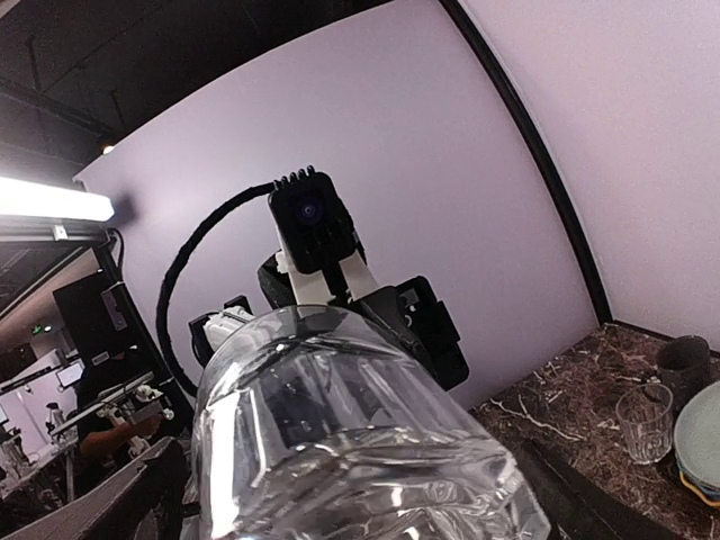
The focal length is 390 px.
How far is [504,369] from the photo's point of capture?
83.7 cm

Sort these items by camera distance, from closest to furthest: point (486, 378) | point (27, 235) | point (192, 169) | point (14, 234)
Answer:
point (14, 234)
point (27, 235)
point (192, 169)
point (486, 378)

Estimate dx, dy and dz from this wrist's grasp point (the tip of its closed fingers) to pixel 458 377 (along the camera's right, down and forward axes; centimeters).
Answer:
(6.4, 1.1, 12.1)

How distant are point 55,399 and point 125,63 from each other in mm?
3340

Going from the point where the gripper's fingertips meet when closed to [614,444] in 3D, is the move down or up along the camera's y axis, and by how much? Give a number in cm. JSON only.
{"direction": "down", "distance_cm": 21.3}

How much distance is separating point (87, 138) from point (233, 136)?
3.049m

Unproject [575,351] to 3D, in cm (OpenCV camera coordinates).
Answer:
(51.3, 18.3, 76.1)

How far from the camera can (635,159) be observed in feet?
1.733

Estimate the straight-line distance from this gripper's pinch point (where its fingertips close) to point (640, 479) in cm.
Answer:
52.5

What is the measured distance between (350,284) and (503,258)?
703 mm

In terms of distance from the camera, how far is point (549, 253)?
0.828 meters

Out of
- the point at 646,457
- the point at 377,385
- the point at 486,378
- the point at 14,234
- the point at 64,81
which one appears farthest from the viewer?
the point at 64,81

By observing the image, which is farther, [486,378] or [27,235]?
[486,378]

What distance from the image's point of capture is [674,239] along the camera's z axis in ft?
1.665

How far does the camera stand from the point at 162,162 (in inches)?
30.76

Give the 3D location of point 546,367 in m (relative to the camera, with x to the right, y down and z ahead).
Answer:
(0.446, 0.218, 0.778)

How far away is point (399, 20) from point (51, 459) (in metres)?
3.858

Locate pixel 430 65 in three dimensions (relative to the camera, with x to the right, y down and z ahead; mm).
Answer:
(186, -470, 787)

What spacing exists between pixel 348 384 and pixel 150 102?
3784 millimetres

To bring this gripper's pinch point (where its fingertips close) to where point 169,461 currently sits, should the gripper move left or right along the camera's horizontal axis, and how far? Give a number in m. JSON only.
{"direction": "left", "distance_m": 0.047}

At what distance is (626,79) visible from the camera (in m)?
0.453

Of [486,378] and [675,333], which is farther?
[486,378]

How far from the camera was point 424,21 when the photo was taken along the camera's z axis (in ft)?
2.554

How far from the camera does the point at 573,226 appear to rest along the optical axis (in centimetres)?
80.5

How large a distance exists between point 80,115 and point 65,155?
62.8 centimetres

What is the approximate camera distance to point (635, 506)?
0.330 m

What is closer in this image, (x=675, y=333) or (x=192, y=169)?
(x=675, y=333)
